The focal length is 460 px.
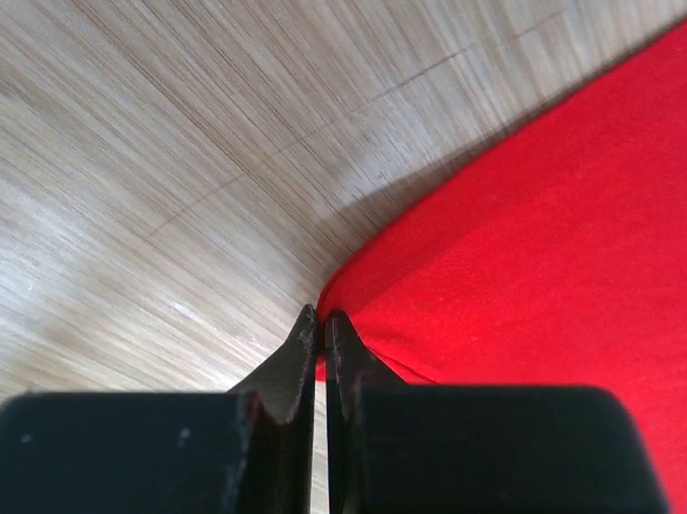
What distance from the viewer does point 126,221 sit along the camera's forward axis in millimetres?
131

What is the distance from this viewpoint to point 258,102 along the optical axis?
115mm

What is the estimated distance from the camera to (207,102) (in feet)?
0.37

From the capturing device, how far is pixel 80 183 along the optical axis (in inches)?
4.79

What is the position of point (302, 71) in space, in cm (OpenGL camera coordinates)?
(-1.0, 4.6, -11.1)

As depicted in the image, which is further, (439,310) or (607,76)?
(439,310)

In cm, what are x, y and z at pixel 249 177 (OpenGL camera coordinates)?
(-2.7, 2.2, -12.8)

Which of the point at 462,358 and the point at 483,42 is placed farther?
the point at 462,358

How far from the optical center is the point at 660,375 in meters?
0.23

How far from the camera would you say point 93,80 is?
0.11m

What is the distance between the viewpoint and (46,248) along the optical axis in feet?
0.44

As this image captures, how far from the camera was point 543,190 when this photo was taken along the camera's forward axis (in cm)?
14.1

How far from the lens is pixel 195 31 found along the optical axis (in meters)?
0.10

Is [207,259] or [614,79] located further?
[207,259]

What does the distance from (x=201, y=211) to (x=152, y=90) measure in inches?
1.42

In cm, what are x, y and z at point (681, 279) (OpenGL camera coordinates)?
(13.5, -0.9, -18.2)

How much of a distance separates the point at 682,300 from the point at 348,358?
167mm

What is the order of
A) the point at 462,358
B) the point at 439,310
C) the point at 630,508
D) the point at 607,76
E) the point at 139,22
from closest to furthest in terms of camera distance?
the point at 630,508
the point at 139,22
the point at 607,76
the point at 439,310
the point at 462,358

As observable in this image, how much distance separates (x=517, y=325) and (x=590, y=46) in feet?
0.35

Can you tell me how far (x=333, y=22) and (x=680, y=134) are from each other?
0.357 ft

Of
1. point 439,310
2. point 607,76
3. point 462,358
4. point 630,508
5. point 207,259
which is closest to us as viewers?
point 630,508

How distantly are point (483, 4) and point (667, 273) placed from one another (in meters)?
0.14

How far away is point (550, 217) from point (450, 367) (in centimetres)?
8.0
